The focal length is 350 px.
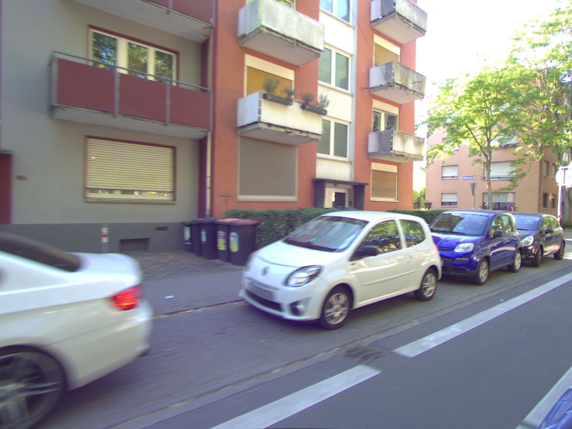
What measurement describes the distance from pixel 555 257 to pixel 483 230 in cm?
575

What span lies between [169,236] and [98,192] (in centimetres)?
217

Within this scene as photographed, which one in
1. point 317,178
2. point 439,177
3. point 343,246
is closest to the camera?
point 343,246

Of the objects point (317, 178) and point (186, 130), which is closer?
point (186, 130)

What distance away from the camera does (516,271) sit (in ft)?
28.3

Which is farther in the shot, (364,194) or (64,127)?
(364,194)

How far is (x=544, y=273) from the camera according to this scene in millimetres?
8658

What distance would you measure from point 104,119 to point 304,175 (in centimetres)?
671

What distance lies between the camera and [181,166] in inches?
417

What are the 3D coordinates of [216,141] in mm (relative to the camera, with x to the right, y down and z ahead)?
(-2099, -2133, 10773)

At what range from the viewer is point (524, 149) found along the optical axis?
31732 millimetres

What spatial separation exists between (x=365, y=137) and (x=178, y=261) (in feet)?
32.2

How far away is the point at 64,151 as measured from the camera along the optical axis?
875 cm

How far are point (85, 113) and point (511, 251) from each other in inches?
419

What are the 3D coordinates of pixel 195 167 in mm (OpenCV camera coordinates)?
(-2754, -1377, 10845)

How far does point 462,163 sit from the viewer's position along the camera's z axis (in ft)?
118

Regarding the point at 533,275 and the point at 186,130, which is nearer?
the point at 533,275

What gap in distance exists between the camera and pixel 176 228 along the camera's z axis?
34.6 ft

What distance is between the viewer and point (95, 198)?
9200 mm

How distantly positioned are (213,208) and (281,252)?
6256mm

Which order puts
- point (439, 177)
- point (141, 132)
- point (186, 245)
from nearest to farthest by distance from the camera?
point (141, 132) < point (186, 245) < point (439, 177)

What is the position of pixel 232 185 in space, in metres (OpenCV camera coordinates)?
(-1.68, -0.87, 11.19)

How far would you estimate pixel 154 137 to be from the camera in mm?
10063
